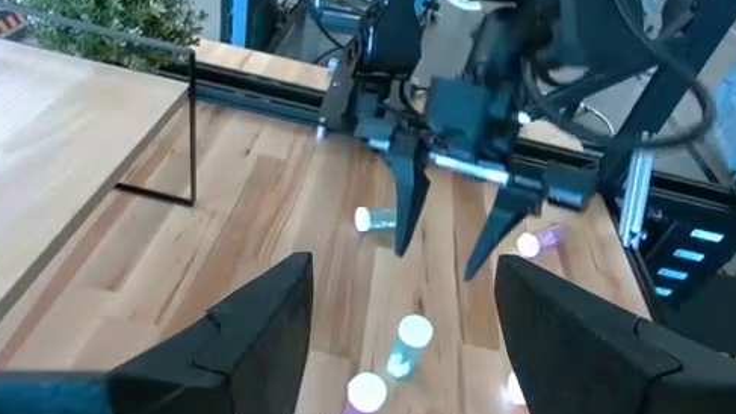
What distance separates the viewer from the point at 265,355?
2.76 inches

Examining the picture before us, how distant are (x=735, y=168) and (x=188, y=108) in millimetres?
3089

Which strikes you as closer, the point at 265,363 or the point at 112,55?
the point at 265,363

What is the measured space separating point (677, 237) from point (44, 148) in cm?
80.2

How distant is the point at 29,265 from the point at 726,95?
385.0 centimetres

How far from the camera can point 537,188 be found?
375mm

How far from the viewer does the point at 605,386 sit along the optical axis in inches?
2.65

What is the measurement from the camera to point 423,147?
1.283 feet

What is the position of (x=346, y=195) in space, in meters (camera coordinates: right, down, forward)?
(-0.026, -0.014, 0.599)

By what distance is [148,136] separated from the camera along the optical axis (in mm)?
381

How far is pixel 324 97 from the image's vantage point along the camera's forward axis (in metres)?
0.721

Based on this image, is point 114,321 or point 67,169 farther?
point 114,321

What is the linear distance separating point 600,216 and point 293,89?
47.3cm

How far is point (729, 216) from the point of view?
0.713 metres

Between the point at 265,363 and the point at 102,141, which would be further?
the point at 102,141

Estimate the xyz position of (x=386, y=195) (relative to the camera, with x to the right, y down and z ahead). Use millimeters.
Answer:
(23, -14, 614)

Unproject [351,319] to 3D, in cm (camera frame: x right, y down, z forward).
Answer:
(-1.6, 10.7, 46.8)

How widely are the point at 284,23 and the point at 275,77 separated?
2082 millimetres

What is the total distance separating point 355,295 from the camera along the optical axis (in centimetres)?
48.9

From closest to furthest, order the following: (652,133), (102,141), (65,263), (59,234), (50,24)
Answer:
1. (59,234)
2. (102,141)
3. (65,263)
4. (50,24)
5. (652,133)

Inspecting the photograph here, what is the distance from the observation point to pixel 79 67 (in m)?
0.426

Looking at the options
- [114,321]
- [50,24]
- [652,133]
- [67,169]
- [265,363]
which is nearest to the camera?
[265,363]

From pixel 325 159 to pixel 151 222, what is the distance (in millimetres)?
233
